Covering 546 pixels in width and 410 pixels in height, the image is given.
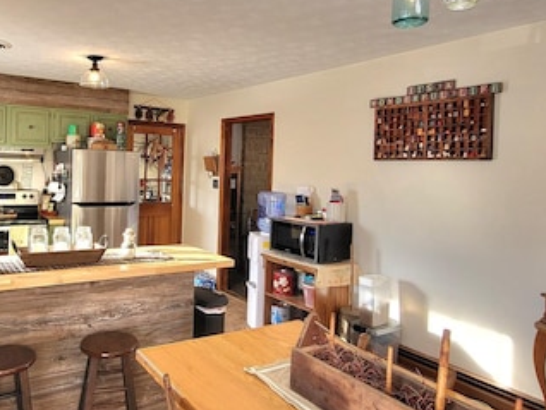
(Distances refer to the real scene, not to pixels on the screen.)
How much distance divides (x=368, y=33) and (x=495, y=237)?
5.13 feet

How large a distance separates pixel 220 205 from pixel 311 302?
2046mm

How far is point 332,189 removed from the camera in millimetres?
4151

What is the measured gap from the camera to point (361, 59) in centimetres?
381

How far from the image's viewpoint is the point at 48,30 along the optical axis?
8.66ft

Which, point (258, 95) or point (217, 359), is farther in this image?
point (258, 95)

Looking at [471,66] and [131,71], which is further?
[131,71]

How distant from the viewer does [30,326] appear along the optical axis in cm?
205

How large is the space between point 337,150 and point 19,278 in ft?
9.64

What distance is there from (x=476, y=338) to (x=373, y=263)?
0.84 metres

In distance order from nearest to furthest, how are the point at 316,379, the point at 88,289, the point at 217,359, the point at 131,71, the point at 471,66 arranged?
the point at 316,379 < the point at 217,359 < the point at 88,289 < the point at 471,66 < the point at 131,71

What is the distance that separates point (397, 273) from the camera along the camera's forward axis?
3.75m

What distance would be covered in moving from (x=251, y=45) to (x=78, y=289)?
212cm

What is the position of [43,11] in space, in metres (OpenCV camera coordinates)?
(-1.34, -1.14, 2.30)

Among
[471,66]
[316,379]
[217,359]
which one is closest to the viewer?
[316,379]

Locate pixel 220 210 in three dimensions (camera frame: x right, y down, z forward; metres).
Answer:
(-0.68, 0.05, 5.37)

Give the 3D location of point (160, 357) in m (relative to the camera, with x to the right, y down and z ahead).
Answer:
(-0.43, 0.56, 1.61)

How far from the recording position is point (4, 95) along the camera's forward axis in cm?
420

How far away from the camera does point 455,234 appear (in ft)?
11.3

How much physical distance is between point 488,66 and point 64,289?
3007 mm

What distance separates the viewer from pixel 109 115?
5015 millimetres

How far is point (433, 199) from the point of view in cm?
353
